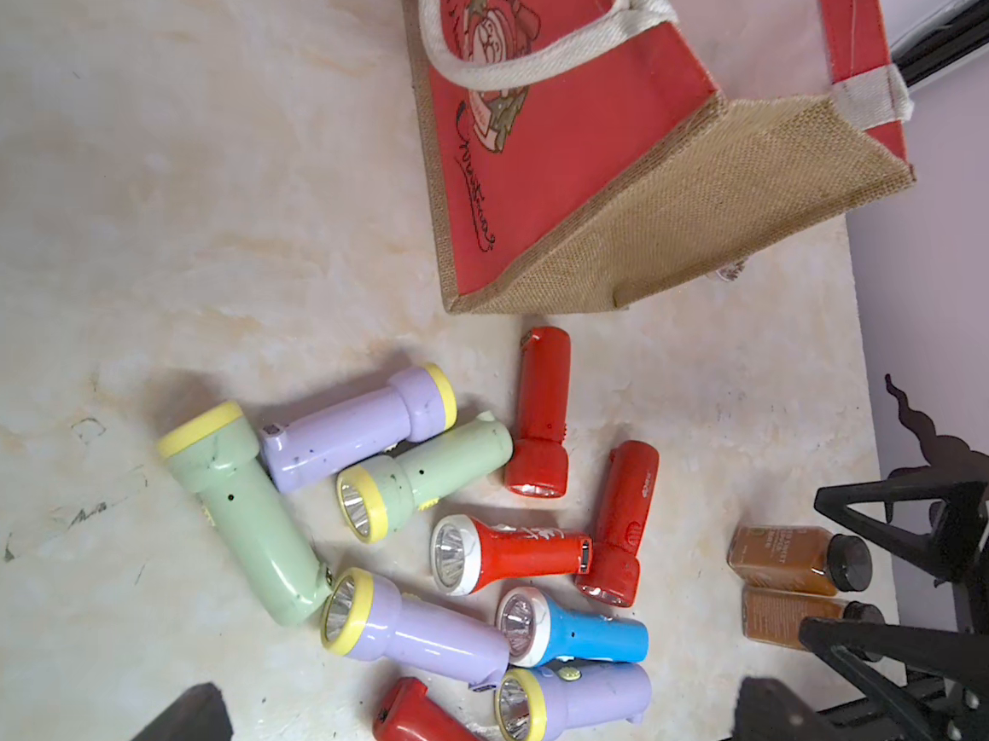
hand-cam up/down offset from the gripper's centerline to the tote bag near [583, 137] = 68 millimetres up
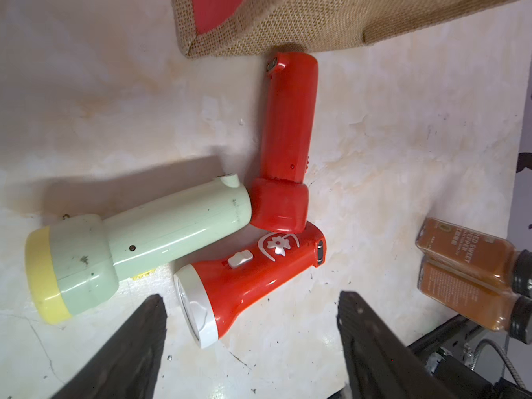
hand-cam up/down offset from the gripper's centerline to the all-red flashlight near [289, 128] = 24 millimetres up
